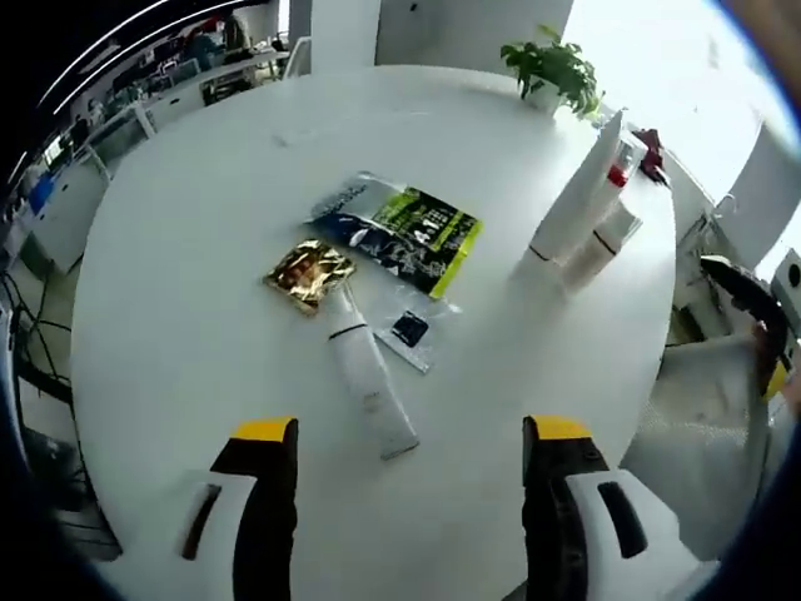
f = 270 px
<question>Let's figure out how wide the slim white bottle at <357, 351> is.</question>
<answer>About 26 millimetres</answer>
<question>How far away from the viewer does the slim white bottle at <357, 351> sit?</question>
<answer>About 163 millimetres</answer>
